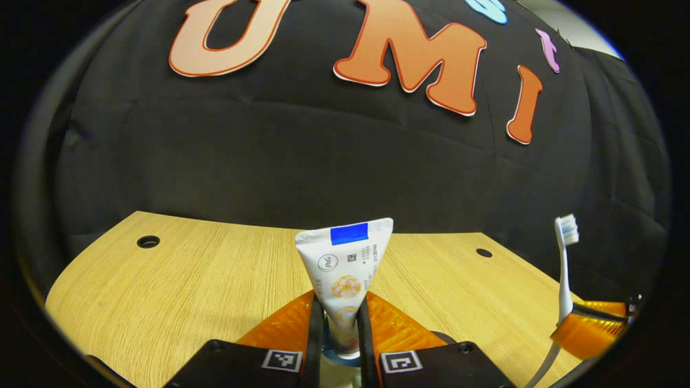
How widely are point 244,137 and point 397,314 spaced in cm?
45.8

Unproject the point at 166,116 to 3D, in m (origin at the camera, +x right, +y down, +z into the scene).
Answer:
(-0.407, -0.209, 0.354)

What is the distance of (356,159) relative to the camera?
0.498m

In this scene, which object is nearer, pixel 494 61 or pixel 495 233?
pixel 494 61

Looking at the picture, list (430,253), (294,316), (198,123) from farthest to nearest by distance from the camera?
(430,253) → (198,123) → (294,316)

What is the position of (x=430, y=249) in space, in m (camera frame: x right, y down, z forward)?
(0.245, 0.178, 0.578)

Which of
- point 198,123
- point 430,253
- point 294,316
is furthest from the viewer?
point 430,253

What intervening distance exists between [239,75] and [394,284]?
0.598 metres

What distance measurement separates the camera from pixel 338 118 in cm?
45.2

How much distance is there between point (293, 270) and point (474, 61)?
0.768 m

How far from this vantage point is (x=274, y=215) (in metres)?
0.517

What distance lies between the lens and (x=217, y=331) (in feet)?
0.701

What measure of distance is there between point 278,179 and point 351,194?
0.178 m

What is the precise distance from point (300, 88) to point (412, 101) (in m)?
0.260

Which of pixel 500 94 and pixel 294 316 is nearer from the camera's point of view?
pixel 294 316

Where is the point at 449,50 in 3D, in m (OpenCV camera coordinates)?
(0.278, -0.434, 0.414)

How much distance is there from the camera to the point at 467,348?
0.059 m

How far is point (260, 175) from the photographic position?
468 millimetres

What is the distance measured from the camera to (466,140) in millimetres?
539

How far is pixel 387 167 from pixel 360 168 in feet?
0.222

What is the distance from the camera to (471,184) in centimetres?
60.4

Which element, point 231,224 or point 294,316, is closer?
point 294,316

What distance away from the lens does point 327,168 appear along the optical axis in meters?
0.493
